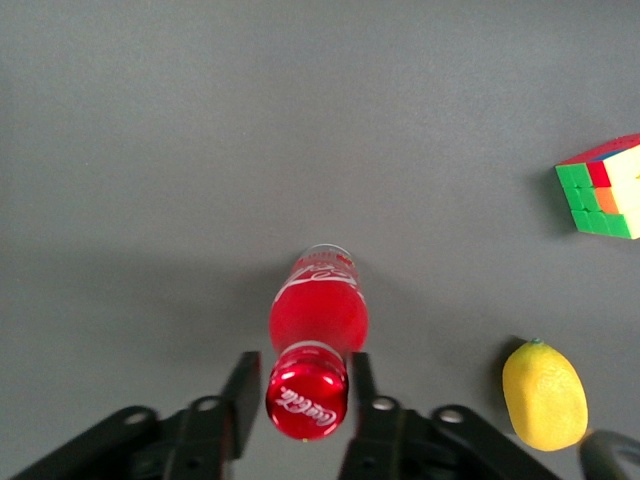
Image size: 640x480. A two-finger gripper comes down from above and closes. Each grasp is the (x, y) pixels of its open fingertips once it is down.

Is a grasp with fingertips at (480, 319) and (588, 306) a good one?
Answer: No

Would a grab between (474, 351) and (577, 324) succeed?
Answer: No

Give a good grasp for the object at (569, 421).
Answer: [[486, 411], [588, 389]]

